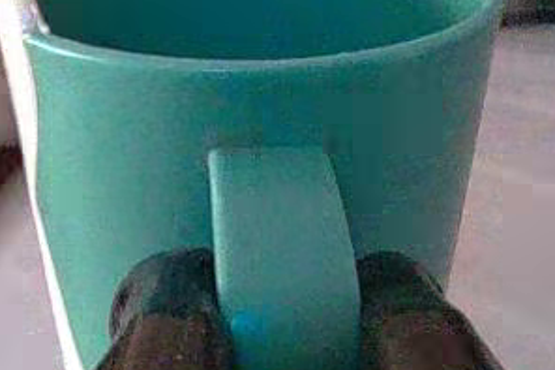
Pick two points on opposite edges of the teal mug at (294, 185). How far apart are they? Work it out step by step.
Actual size ≈ 6.9 cm
Edges: (27, 171), (464, 195)
Apparent size = √((464 − 27)² + (195 − 171)²) = 438 px
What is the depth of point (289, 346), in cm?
7.7
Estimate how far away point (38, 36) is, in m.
0.104
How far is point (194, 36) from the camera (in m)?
0.171
